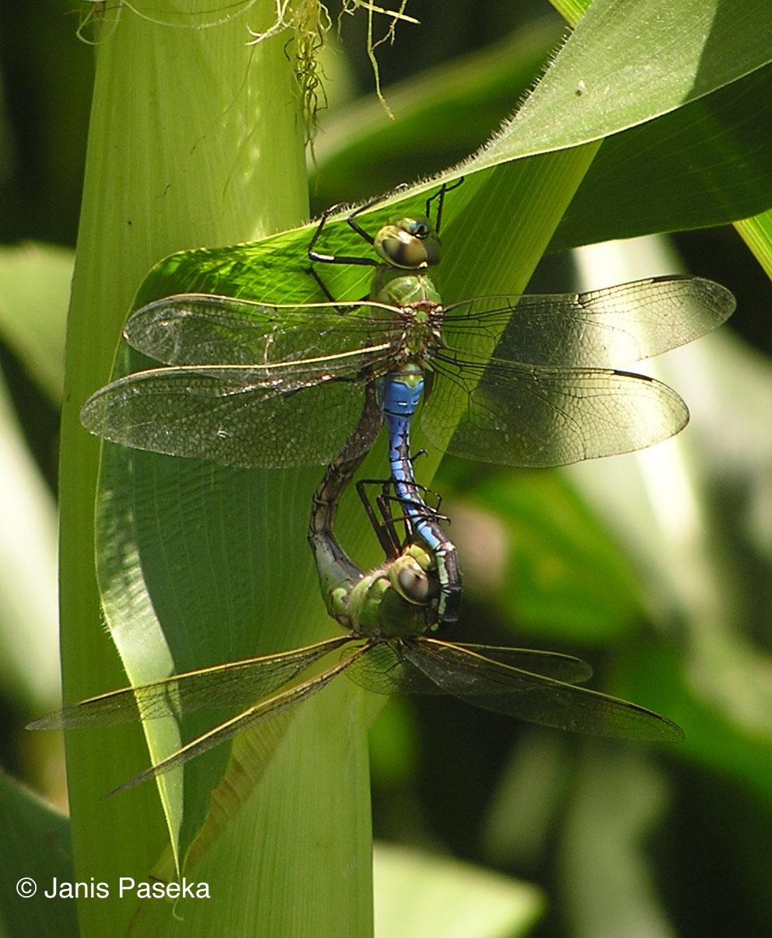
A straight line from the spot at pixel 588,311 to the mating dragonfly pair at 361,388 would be 0.046 metres long.
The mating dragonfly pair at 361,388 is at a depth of 0.278 metres.
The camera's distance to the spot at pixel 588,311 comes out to 0.291 metres.
